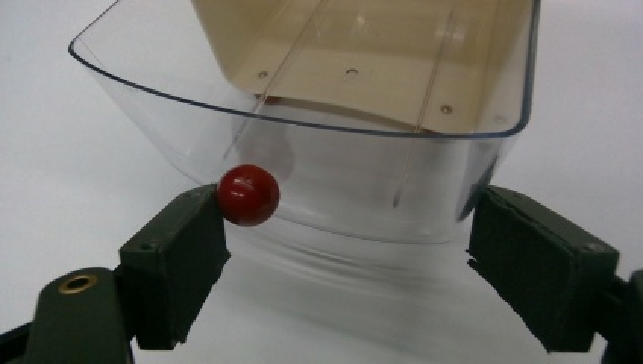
Please tell me the depth of the glossy red ball knob as seen from the camera. (Use "missing" if it's out of view.)
=> 9.0 cm.
What's the distance from my viewpoint to the surface at (557, 100)?
=> 17.0 cm.
how far apart the surface at (396, 260) and the surface at (313, 20)
=> 17.5 cm.
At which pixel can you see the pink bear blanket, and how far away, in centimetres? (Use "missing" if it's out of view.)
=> missing
